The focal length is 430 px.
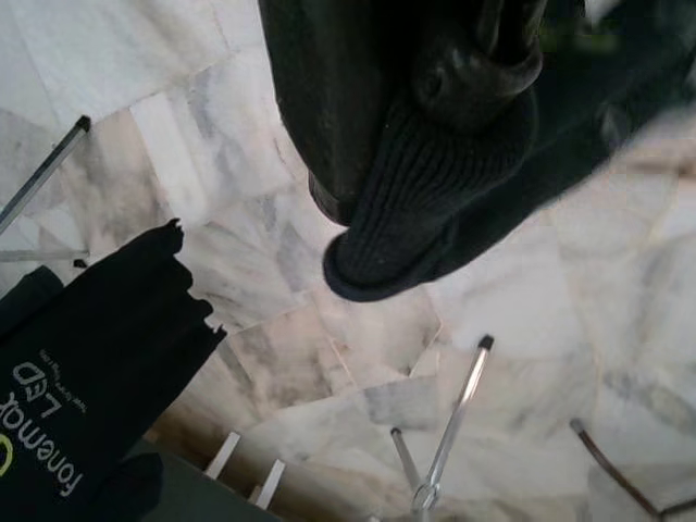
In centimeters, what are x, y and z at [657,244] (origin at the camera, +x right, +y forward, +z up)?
(56.5, 79.0, 4.8)

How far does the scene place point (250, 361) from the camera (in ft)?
4.180

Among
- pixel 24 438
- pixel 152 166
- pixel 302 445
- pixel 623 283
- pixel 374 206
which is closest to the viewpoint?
pixel 374 206

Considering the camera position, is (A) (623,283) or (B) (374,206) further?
(A) (623,283)

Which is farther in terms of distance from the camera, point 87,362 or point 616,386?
point 616,386

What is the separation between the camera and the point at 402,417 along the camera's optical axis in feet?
3.956

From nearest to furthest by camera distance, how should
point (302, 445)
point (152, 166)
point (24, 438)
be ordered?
point (24, 438)
point (152, 166)
point (302, 445)

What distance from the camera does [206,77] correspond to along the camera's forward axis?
0.867 metres

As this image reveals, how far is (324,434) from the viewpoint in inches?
53.20

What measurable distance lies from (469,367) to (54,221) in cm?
118.5

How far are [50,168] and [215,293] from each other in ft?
1.539

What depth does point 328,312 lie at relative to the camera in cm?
108.8

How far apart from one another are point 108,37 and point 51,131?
1.035 ft

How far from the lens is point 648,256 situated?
2.641 feet

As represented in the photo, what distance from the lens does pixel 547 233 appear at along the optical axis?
833 mm

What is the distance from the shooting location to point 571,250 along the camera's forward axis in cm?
83.8

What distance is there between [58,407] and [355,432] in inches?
32.86

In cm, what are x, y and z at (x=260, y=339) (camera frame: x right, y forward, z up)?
(-24.5, 121.4, -19.3)

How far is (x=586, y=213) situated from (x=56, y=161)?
1.104 meters

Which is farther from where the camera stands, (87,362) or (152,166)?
(152,166)

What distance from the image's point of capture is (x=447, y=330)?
39.64 inches

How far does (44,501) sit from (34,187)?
63.9 cm

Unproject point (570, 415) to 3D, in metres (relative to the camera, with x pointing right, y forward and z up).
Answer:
(0.531, 1.037, -0.348)
